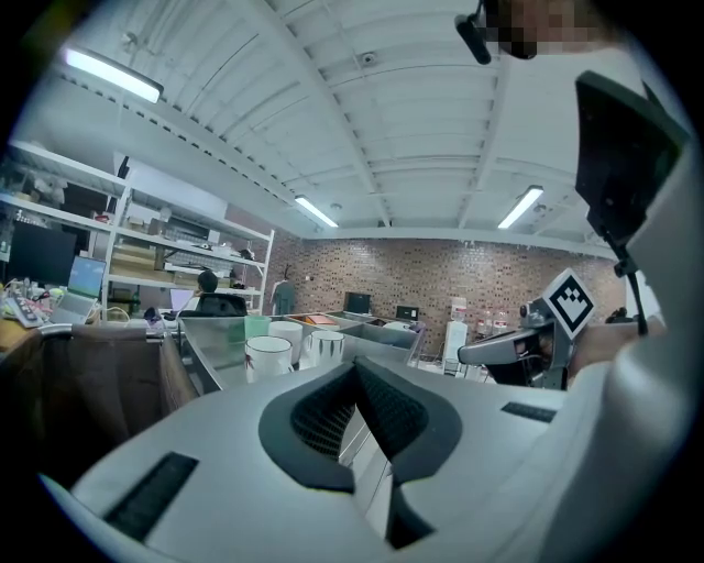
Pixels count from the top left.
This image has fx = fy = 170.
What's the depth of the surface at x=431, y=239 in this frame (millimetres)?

I'd estimate 3214 millimetres.

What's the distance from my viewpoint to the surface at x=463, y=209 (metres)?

About 2.487 metres.

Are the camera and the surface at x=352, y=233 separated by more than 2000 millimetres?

Yes.

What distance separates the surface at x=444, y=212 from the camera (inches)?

I'd say 114.7 inches.

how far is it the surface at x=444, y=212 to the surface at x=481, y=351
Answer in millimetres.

3489 millimetres

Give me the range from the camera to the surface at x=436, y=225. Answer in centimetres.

Somewhere near 334.9 centimetres.

